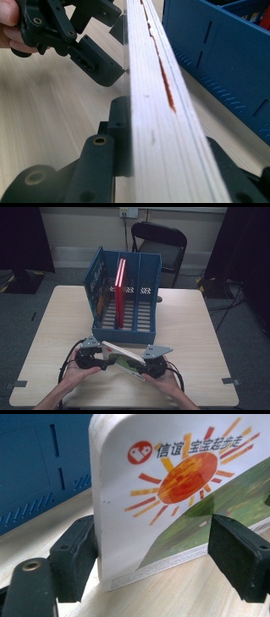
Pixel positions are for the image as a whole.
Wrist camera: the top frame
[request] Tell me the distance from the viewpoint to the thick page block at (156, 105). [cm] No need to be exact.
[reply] 6cm.
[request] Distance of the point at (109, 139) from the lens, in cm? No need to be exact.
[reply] 7cm.
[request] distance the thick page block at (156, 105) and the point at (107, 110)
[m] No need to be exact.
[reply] 0.15m.
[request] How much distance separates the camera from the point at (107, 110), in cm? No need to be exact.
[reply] 21cm.
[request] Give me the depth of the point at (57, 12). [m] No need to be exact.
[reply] 0.13m.
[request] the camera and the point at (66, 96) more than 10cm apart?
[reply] Yes.
